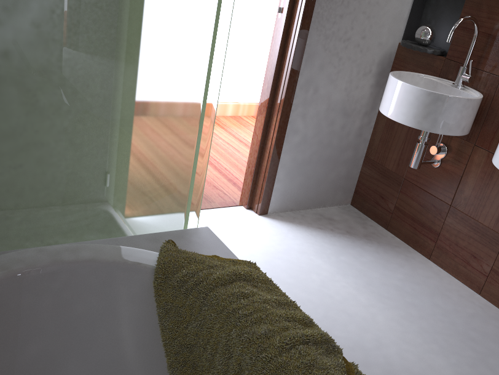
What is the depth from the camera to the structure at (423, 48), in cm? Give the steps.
Edges: (400, 42), (446, 53)
Physical size across the line of sight ≈ 23.4 cm
Size in the image = √((446 − 400)² + (53 − 42)²) = 47 px
Focal length ≈ 540 px
Distance from the camera = focal length × physical size ÷ size in the image = 540 × 23.4 ÷ 47 = 268.9 cm
